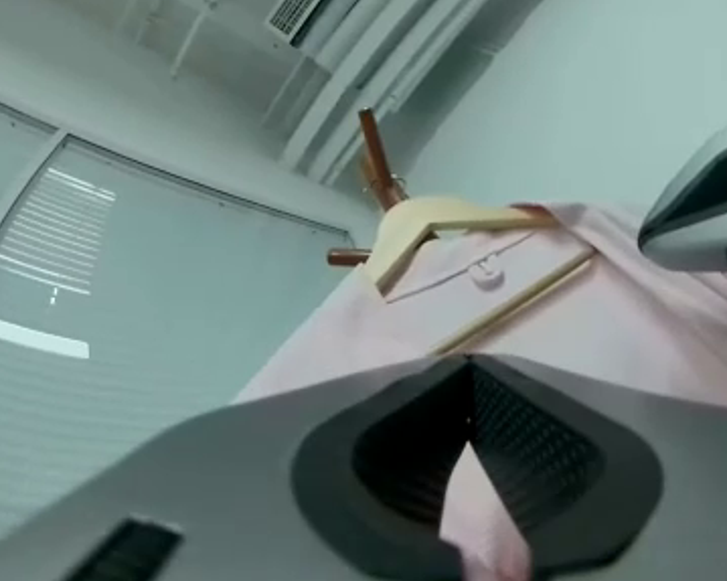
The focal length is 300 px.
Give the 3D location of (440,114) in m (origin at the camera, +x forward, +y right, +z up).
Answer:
(1.307, 0.343, 0.864)

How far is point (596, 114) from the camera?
2.409 feet

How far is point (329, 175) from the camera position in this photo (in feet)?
4.79

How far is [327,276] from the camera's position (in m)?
1.05

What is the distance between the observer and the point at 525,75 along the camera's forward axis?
3.097 feet

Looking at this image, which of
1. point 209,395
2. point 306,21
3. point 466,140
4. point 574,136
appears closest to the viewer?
point 209,395

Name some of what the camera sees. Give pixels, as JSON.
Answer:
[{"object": "hanger", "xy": [420, 227]}, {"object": "pink fabric", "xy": [493, 545]}]

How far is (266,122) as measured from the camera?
1.52 m

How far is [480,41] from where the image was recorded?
1109mm

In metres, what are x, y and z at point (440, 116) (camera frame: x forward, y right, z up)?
(1.308, 0.344, 0.853)

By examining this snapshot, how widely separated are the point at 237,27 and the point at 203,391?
1477 mm

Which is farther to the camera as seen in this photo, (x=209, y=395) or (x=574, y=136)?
(x=574, y=136)

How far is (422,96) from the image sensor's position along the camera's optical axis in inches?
54.79

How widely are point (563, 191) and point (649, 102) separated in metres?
0.46

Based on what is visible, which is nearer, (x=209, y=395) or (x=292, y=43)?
(x=209, y=395)

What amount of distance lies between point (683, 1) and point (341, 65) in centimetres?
146.5

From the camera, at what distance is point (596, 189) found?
0.76m

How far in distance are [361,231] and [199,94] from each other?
102.9cm
